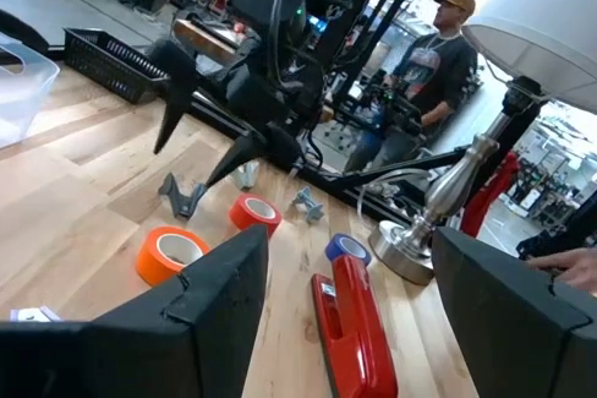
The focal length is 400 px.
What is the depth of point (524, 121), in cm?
61.4
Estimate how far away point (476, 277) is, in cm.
8.2
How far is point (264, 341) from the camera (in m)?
0.35
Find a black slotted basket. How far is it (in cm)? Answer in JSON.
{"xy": [99, 55], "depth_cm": 60.4}
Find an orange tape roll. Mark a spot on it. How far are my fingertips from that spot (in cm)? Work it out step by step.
Where the fingertips would meet: pixel (352, 250), depth ~ 11.0 cm
Orange tape roll: pixel (173, 246), depth ~ 36.5 cm
Forward = object depth - fingertip depth = 36.5 - 11.0 = 25.5 cm
Right of the fingertips ~ -14.2 cm
Down from the fingertips ~ 4.1 cm
Total distance = sqrt(forward**2 + right**2 + down**2) = sqrt(25.5**2 + (-14.2)**2 + 4.1**2) = 29.5 cm
